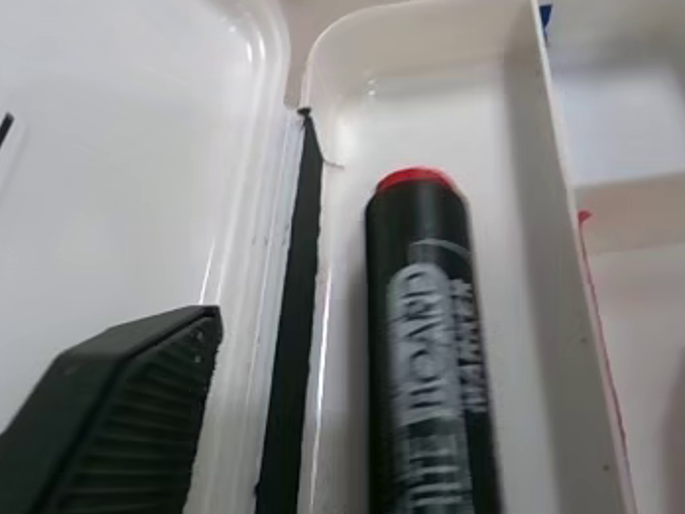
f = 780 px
[request] So which is further, the point at column 107, row 213 or the point at column 642, row 26?
[reply] the point at column 642, row 26
[request] The point at column 374, row 26 is how far from the point at column 642, row 26?
[reply] approximately 59 mm
[request] how much further is the point at column 241, row 50 than the point at column 304, row 461 from the cam
[reply] approximately 38 mm
